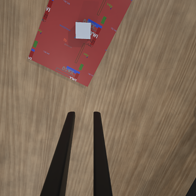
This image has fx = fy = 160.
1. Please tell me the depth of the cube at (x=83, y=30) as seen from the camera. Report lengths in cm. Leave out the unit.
31.3
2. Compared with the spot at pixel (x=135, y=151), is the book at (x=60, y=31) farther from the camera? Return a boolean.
False
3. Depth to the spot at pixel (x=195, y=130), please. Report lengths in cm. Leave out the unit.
46.2
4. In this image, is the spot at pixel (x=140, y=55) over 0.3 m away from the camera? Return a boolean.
True
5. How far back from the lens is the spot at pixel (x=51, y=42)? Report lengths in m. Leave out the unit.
0.343
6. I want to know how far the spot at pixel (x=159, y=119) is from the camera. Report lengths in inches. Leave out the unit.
17.4
